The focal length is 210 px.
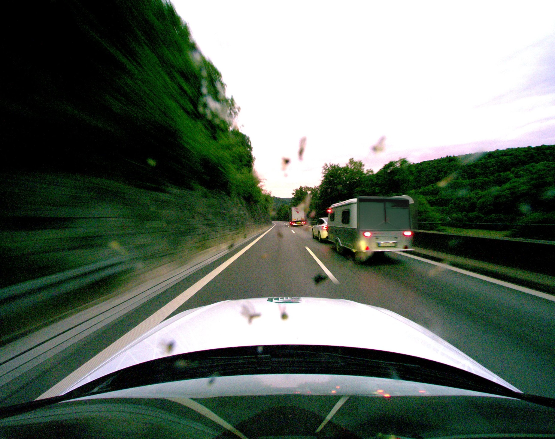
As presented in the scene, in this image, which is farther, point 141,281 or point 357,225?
point 357,225

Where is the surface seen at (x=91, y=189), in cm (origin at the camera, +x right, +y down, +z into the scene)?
(-441, -65, 482)

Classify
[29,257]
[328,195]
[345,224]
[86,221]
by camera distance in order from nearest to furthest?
[29,257] < [86,221] < [345,224] < [328,195]

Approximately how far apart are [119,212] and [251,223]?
1985cm

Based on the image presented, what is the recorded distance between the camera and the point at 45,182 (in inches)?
176

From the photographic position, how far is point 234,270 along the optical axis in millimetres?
6413

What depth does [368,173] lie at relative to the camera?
200 ft

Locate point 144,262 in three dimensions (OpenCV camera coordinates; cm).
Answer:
(-354, 113, 537)

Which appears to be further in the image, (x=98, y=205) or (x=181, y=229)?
(x=181, y=229)

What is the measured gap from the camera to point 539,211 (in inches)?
1768

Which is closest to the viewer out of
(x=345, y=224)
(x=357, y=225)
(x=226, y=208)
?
(x=357, y=225)

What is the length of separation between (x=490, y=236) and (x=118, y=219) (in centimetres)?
1016

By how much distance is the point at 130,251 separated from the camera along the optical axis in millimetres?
5072

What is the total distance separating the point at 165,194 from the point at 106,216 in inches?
116

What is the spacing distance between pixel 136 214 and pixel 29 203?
1.84 meters

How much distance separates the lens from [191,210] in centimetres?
937

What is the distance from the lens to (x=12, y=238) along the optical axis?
159 inches

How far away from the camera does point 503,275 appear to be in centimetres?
486

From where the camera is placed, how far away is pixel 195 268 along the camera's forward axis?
270 inches

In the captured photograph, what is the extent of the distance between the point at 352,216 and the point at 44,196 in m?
7.83

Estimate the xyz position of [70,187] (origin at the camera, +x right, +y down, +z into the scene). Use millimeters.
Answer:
(-4743, -681, 4678)

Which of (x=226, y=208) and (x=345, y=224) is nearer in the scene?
(x=345, y=224)

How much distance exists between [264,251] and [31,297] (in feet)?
26.0
